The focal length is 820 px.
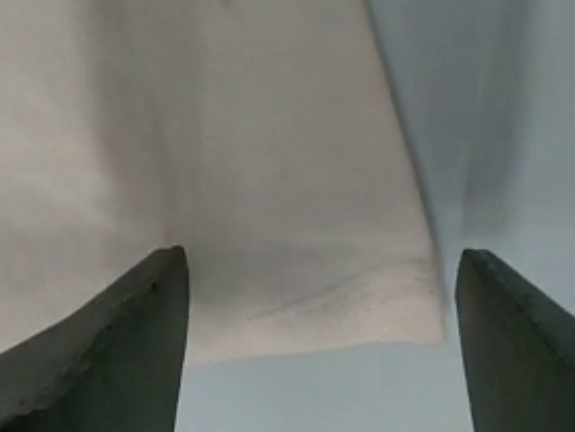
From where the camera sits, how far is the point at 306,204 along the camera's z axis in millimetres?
162

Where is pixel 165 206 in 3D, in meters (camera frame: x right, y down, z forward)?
(-0.025, -0.002, 0.164)

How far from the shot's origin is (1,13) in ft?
0.474

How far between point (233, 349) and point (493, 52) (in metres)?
0.090

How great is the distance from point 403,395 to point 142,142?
0.089m

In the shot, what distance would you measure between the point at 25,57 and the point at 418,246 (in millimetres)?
85

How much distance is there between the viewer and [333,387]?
19.3 cm

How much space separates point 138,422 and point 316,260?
6.6 cm

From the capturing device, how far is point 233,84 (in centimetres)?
15.0

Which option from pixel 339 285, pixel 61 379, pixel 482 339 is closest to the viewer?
pixel 61 379

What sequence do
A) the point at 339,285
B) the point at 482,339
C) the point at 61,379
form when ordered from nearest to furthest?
1. the point at 61,379
2. the point at 482,339
3. the point at 339,285

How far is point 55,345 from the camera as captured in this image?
0.339 ft

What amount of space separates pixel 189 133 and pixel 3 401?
0.272ft

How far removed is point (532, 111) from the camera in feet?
0.483

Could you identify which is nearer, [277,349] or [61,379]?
[61,379]

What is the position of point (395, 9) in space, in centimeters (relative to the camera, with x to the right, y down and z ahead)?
(1.9, -3.6, 13.8)

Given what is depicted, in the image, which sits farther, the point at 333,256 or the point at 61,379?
the point at 333,256

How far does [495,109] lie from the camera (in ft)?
0.484

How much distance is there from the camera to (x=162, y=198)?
163mm

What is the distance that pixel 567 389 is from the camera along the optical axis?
0.291 feet

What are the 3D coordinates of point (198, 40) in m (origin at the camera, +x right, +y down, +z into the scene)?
(-0.016, -0.032, 0.146)

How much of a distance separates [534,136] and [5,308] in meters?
0.123

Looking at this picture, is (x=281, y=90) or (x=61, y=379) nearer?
(x=61, y=379)
